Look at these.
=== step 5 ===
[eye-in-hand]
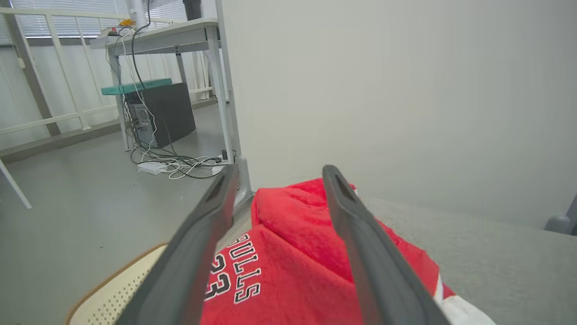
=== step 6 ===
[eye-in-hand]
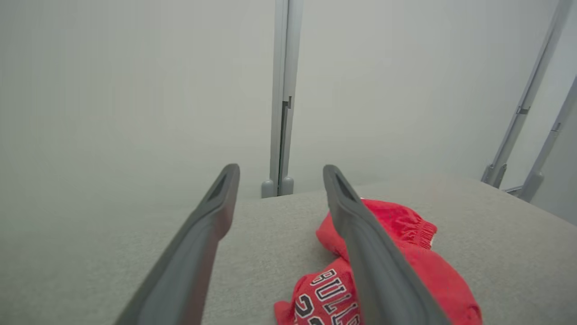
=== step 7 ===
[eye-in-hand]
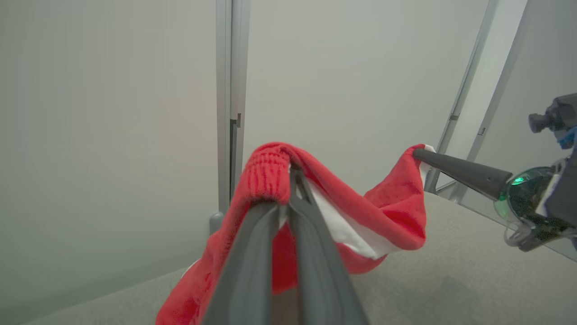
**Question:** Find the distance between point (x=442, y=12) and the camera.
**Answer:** 27.2 in

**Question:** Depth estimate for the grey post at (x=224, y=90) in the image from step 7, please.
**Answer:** 18.0 in

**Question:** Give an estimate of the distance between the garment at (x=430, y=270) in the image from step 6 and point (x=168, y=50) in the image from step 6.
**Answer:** 23.0 in

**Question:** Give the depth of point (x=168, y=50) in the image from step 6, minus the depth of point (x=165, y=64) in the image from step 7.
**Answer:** 3.6 in

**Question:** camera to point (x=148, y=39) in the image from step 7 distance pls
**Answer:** 14.2 in

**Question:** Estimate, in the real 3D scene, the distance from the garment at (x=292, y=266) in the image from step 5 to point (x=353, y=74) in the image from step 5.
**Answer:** 21.4 in

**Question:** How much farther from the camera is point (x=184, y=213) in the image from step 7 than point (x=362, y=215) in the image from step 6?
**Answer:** 17.5 in

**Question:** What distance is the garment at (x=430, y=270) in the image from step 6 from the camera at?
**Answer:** 6.7 in

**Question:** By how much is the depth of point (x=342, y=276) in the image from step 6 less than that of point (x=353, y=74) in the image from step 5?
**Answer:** 16.5 in

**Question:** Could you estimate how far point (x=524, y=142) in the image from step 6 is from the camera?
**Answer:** 41.1 in

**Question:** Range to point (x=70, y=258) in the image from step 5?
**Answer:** 29.9 in

